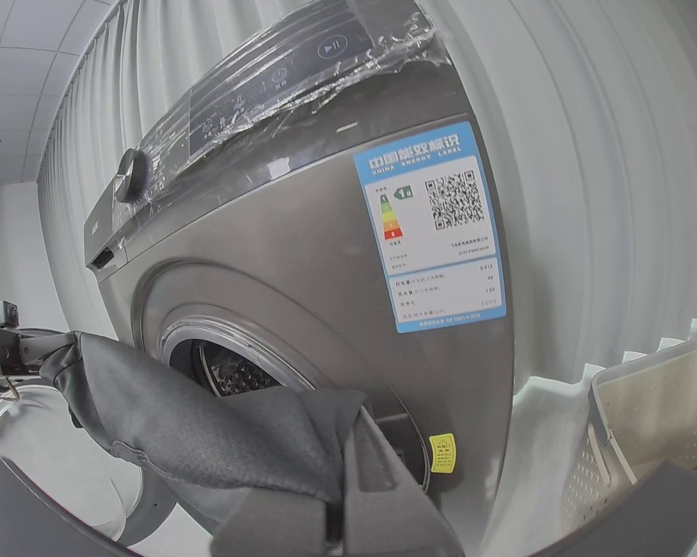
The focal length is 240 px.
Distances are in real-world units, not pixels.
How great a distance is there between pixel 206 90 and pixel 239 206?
107 mm

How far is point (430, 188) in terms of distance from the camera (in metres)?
0.122

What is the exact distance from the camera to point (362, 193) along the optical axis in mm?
133

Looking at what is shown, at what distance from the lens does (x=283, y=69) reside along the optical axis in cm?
11.7

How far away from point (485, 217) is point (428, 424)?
0.501ft

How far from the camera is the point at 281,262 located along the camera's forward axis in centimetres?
16.3

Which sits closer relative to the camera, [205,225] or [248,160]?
[248,160]

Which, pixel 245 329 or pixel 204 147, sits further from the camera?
pixel 245 329

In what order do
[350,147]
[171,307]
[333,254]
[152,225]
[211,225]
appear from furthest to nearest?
[171,307] > [152,225] > [211,225] > [333,254] > [350,147]

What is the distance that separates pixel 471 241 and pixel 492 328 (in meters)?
0.055

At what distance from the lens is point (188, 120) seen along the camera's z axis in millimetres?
152

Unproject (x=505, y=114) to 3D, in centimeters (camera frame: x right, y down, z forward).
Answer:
(45.9, -46.1, 53.7)

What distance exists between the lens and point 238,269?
0.586 ft

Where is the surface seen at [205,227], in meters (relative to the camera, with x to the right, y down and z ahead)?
(-0.117, -0.041, 0.175)

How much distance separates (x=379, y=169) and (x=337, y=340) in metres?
0.117

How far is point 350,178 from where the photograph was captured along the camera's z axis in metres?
0.133

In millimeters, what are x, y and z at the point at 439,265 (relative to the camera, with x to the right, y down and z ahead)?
(51, -7, 133)

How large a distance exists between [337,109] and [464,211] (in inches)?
3.58

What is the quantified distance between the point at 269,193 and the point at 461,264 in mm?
127

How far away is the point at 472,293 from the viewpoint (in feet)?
0.431

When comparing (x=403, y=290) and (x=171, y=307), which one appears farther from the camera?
(x=171, y=307)

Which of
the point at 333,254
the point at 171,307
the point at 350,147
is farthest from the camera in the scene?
the point at 171,307

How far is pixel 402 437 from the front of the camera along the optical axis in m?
0.184
